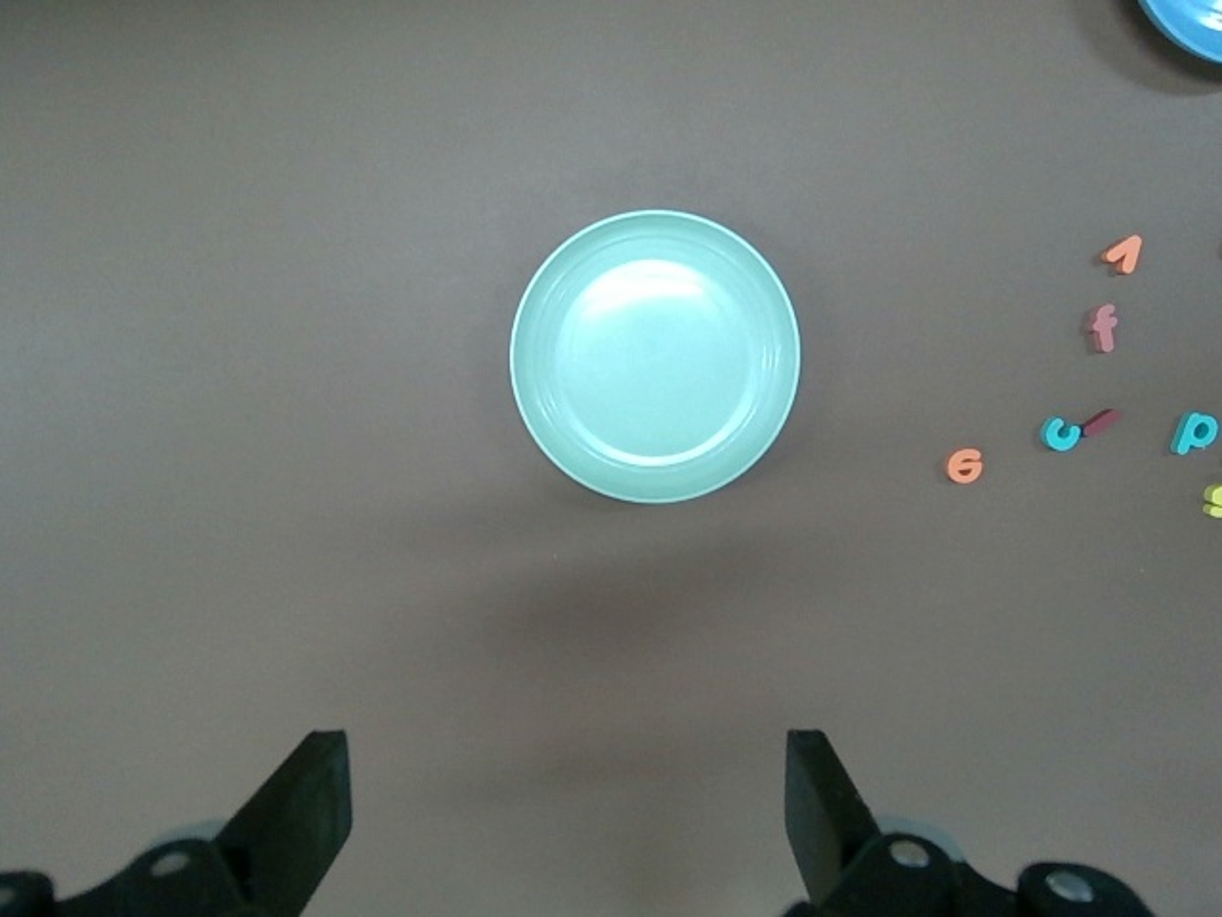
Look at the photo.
The true width of the plate near (655, 325) is 20 centimeters.
The distance from the camera to the plate near (655, 325) is 52 centimeters.
